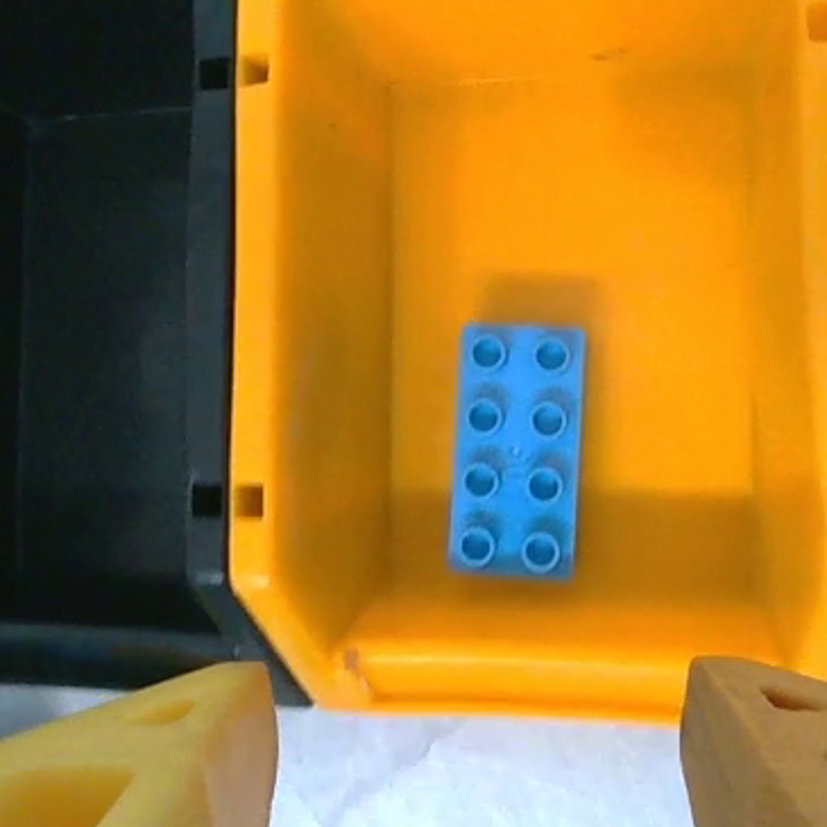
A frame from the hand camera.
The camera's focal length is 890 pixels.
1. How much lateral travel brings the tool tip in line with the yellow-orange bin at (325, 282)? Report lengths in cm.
3.3 to the left
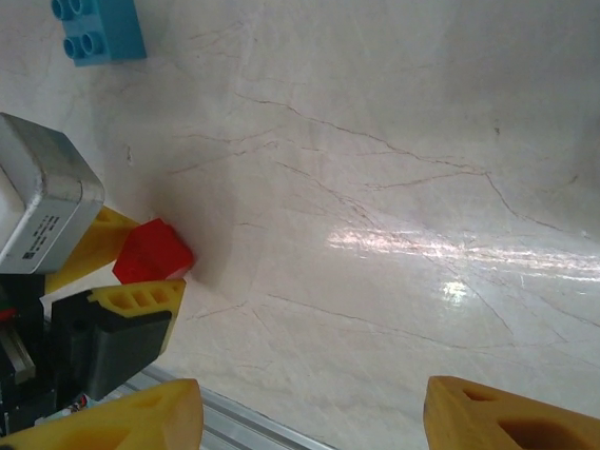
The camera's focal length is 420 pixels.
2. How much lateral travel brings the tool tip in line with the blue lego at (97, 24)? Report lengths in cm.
9.2 to the left
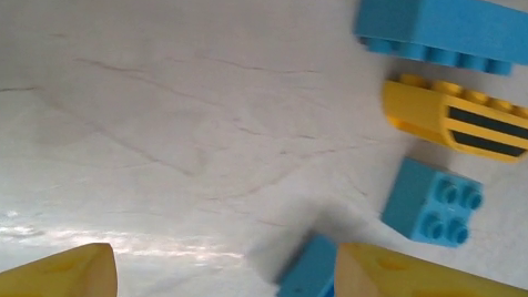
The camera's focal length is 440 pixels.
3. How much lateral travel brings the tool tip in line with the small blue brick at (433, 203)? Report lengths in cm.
8.8 to the right
